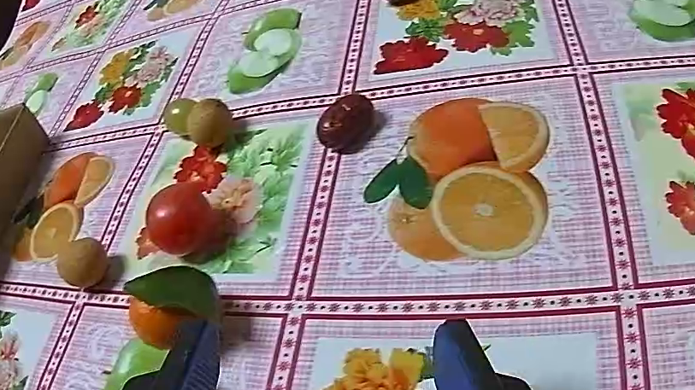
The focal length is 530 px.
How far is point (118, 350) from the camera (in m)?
0.22
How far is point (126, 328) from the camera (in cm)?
22.5
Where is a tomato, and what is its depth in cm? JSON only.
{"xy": [180, 220], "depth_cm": 22.5}
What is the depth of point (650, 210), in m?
0.17
